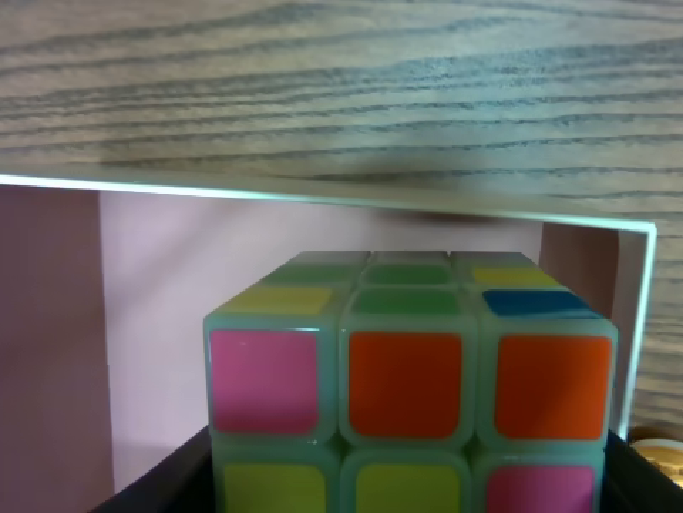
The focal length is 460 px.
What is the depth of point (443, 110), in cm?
18.0
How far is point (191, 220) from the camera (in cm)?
19.4
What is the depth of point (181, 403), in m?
0.208
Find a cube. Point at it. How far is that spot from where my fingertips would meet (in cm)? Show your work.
Where the fingertips would meet: at (401, 424), depth ≈ 9.5 cm
Cube: at (409, 327), depth ≈ 6.1 cm
Forward = object depth - fingertip depth = 6.1 - 9.5 = -3.4 cm
Right of the fingertips ≈ 0.1 cm
Down from the fingertips ≈ -2.5 cm
Straight-line distance = √(forward² + right² + down²) = √((-3.4)² + 0.1² + (-2.5)²) = 4.2 cm
